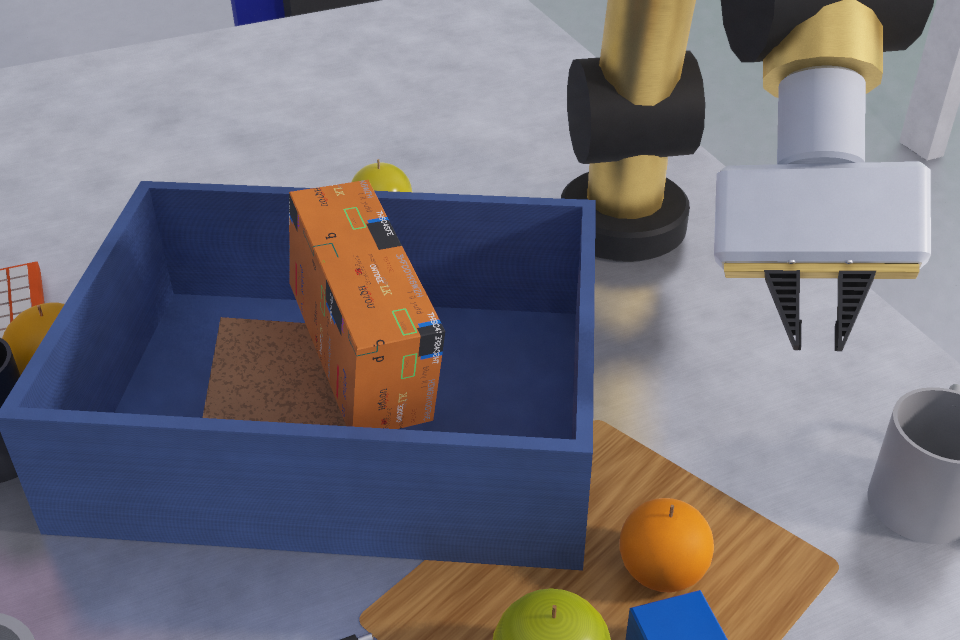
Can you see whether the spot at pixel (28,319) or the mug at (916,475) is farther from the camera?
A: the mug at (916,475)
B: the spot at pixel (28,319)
B

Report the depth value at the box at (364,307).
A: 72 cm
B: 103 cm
A

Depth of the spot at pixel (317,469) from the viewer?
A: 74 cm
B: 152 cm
A

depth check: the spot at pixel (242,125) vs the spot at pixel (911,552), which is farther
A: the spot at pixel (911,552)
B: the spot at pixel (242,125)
B

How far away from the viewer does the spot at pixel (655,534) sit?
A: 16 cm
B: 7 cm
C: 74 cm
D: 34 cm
C

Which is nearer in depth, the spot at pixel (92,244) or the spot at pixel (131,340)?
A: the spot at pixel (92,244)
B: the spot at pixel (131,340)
B

